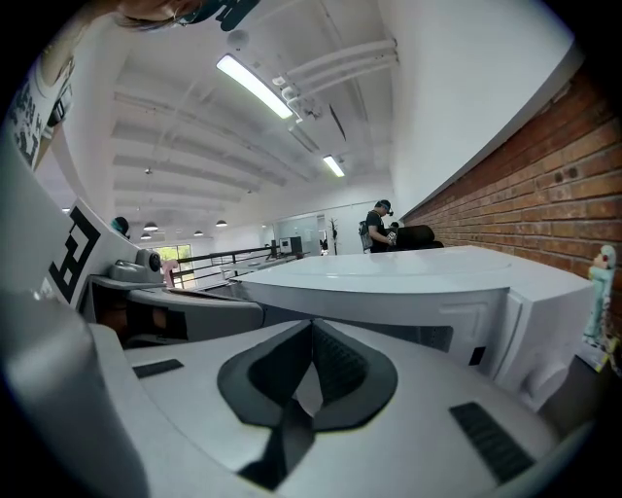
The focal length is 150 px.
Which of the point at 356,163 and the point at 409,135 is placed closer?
the point at 409,135

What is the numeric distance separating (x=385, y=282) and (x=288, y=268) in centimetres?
18.7

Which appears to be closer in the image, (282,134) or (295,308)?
(295,308)

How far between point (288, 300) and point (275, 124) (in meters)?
3.241

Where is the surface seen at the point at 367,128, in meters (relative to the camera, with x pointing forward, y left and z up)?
(2.277, -1.047, 2.286)

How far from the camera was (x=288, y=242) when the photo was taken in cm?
362.7

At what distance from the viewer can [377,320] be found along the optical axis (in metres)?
0.118

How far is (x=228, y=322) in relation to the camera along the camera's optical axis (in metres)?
0.091

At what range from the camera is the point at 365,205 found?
423.1 cm

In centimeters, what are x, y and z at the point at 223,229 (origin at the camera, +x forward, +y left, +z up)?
(481.3, 327.4, 67.3)

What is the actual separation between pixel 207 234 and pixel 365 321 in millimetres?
5940

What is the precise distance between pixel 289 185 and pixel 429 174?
4.602m

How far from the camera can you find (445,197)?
3.675 feet

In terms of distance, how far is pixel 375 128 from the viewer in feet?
7.360

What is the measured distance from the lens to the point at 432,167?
1052mm

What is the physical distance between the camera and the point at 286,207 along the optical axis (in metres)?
4.977

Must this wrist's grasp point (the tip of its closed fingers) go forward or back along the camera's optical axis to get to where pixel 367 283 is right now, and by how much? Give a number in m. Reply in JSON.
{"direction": "forward", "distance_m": 0.030}

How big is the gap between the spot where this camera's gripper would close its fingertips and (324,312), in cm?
4.6

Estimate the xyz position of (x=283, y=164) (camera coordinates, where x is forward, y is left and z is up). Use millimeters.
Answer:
(3762, 845, 2324)

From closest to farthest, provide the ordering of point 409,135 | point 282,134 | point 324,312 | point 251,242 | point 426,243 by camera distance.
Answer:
point 324,312, point 426,243, point 409,135, point 282,134, point 251,242

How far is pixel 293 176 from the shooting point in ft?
15.403

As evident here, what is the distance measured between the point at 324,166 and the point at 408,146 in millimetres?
2965

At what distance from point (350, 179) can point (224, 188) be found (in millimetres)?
4148

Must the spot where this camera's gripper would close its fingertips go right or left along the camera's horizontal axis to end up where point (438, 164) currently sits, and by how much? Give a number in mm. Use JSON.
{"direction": "right", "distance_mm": 1069}

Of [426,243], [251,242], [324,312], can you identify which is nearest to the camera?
[324,312]

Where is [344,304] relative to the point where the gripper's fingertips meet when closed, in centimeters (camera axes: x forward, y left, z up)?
(2.7, -3.7, -0.2)
